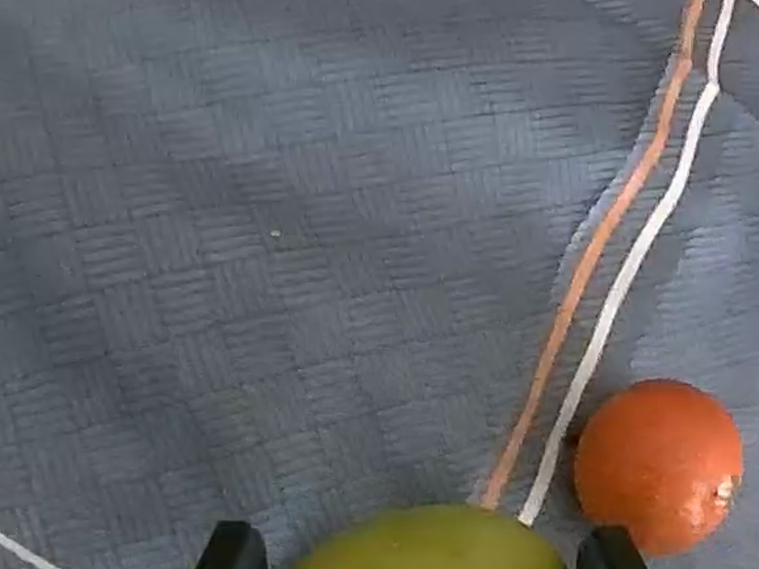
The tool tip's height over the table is 2.0 centimetres.
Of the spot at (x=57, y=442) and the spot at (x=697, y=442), the spot at (x=697, y=442) is higher.
